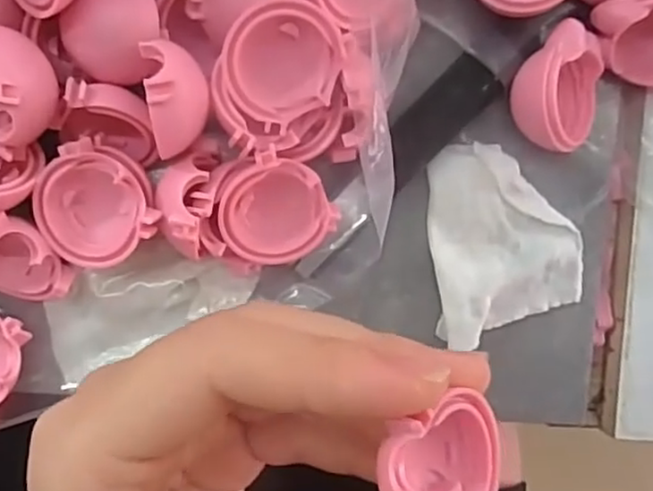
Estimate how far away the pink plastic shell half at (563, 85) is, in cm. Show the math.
Endpoints: (571, 17), (543, 148)
Physical size: about 3.7 cm
Apparent size = sqrt((571 - 543)^2 + (148 - 17)^2) = 134 px
Focal length: about 670 px
Distance = focal length * physical size / apparent size = 670 * 3.7 / 134 = 18.5 cm
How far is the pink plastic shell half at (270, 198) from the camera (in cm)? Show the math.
Endpoints: (232, 251), (315, 172)
Physical size: about 3.1 cm
Apparent size = sqrt((315 - 232)^2 + (251 - 172)^2) = 115 px
Distance = focal length * physical size / apparent size = 670 * 3.1 / 115 = 18.1 cm
